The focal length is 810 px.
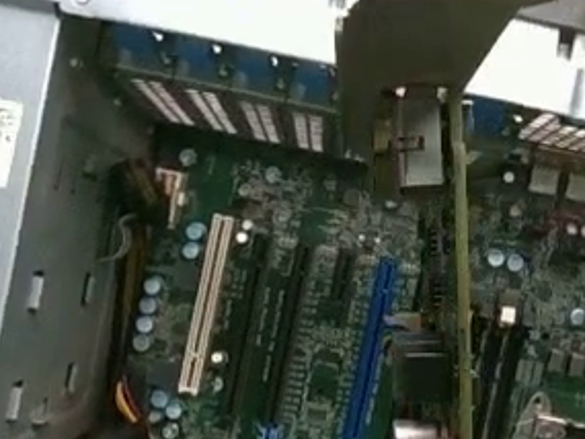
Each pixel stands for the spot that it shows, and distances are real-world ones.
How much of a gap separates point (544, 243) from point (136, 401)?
21.3cm

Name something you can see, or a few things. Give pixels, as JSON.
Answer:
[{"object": "gpu", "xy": [458, 421]}]

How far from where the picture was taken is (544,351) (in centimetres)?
38.6

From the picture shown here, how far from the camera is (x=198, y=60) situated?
0.285 m

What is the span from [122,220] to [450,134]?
247mm

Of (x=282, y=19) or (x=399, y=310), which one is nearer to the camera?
(x=282, y=19)

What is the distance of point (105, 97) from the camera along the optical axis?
315 mm

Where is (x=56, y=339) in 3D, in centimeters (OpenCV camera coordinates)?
(-9.0, 4.6, 31.2)

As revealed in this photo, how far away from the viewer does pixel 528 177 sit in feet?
1.258

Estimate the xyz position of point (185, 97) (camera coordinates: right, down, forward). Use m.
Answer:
(-0.041, -0.047, 0.327)

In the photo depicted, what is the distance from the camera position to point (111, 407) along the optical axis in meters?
0.383

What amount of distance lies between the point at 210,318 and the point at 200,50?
0.143 metres

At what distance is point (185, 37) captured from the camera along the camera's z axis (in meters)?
0.280

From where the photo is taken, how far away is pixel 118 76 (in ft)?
1.015

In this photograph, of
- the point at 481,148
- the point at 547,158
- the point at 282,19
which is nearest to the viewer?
the point at 282,19

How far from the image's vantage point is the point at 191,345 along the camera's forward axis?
0.380 metres

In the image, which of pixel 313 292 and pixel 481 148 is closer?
pixel 481 148

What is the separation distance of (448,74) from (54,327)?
22.7 centimetres
